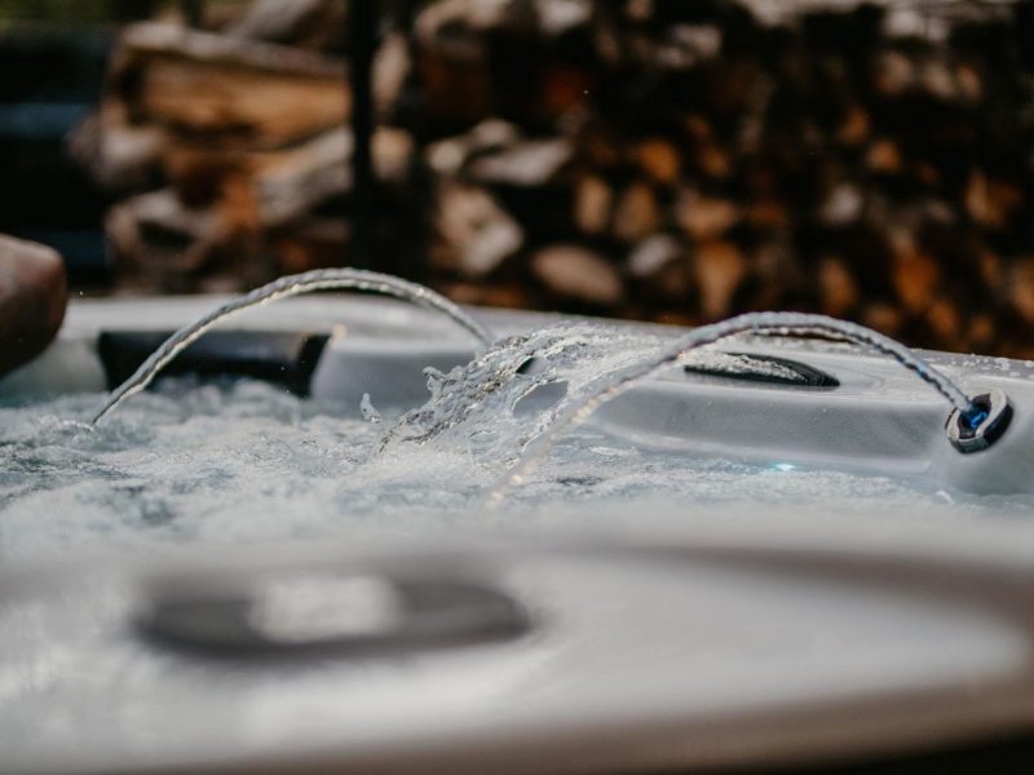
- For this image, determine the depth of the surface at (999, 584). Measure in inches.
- roughly 30.0 inches
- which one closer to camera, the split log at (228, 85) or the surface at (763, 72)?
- the surface at (763, 72)
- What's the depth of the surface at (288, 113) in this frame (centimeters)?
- roughly 278.7 centimeters
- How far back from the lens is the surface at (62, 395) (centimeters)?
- roughly 152.6 centimeters
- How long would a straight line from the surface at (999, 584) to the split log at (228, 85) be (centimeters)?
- roughly 216.0 centimeters
